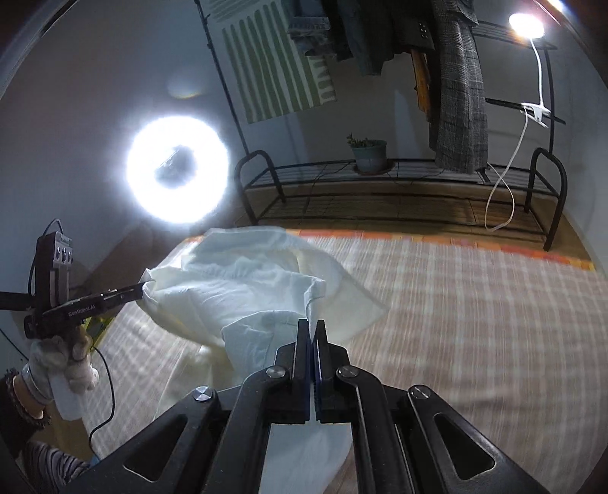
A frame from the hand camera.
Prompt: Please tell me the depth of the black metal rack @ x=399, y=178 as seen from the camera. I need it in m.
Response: 0.794 m

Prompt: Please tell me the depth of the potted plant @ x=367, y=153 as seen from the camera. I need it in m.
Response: 0.811 m

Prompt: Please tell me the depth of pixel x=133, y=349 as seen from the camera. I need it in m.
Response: 0.369 m

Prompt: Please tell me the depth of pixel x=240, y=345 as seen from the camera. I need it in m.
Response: 0.150 m

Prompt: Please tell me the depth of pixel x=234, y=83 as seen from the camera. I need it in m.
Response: 0.778 m

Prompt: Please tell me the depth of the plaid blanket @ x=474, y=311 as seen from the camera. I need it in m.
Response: 0.253 m

